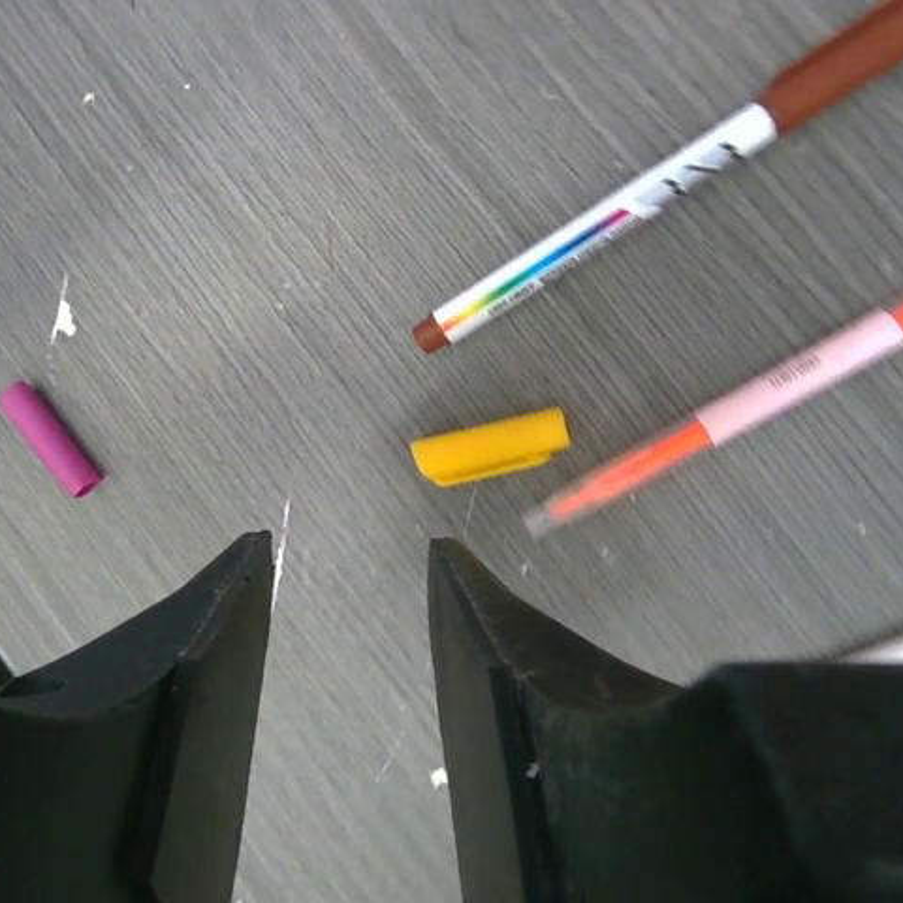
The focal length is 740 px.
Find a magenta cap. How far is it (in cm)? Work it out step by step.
Location: (32, 414)
Opposite edges: (10, 386), (89, 491)
Apparent size = √((89 − 10)² + (491 − 386)²) = 131 px
Real size ≈ 4.4 cm
Depth = focal length × real size ÷ apparent size = 740 × 4.4 ÷ 131 = 24.9 cm
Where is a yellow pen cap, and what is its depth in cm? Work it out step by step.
Location: (516, 443)
Opposite edges: (417, 467), (569, 431)
Apparent size = √((569 − 417)² + (467 − 431)²) = 156 px
Real size ≈ 4.2 cm
Depth = focal length × real size ÷ apparent size = 740 × 4.2 ÷ 156 = 19.9 cm
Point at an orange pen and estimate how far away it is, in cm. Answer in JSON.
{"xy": [881, 333], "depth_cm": 17.4}
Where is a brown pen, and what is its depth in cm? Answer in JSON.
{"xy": [898, 29], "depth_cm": 16.5}
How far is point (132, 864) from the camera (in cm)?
6.6
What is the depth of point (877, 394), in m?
0.18
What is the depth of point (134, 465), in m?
0.24
